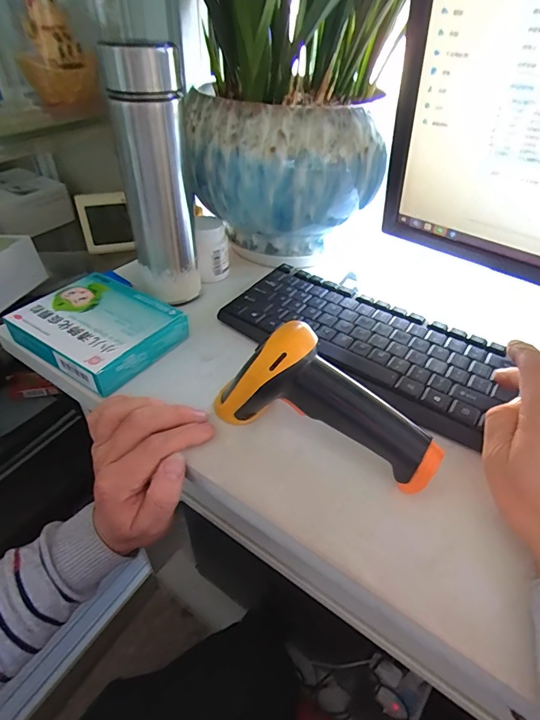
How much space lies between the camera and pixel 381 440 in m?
0.281

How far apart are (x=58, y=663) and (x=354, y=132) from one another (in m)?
1.046

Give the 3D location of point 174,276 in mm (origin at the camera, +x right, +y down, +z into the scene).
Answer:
(-99, -87, 422)

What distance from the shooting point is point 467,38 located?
32.4cm

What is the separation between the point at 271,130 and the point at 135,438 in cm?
30.1

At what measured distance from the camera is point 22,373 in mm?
719

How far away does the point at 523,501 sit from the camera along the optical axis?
241mm

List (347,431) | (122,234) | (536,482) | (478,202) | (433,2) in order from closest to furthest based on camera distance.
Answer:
(536,482) → (347,431) → (433,2) → (478,202) → (122,234)

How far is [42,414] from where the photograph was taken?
649mm

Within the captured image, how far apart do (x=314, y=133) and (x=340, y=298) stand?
0.527 ft

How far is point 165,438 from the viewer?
30.4 centimetres

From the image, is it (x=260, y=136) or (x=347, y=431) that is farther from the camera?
(x=260, y=136)

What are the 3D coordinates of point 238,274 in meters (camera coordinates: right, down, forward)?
(-0.038, -0.104, 0.501)

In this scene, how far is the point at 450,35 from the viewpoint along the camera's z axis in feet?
1.078

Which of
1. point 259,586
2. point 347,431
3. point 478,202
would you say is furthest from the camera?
point 259,586

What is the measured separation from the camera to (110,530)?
314 mm

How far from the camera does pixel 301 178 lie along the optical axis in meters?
0.402

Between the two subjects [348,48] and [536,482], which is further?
[348,48]

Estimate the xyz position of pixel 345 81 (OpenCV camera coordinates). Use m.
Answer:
(0.080, -0.294, 0.431)

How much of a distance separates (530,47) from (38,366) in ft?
1.597

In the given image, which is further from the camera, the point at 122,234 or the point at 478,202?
the point at 122,234

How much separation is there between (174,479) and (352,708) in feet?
2.371

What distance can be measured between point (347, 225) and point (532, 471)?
0.349m
